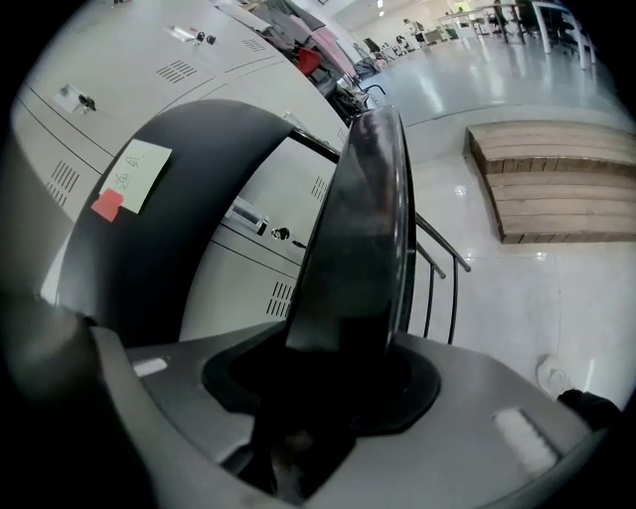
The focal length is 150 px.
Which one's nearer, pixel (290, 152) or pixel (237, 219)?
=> pixel (237, 219)
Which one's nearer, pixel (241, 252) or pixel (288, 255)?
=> pixel (241, 252)
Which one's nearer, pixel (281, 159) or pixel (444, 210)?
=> pixel (281, 159)
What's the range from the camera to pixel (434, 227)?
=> 27.1 inches
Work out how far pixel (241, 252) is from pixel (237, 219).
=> 2.2 inches
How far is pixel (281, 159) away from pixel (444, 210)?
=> 33.7 inches
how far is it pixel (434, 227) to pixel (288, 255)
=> 30.9 inches
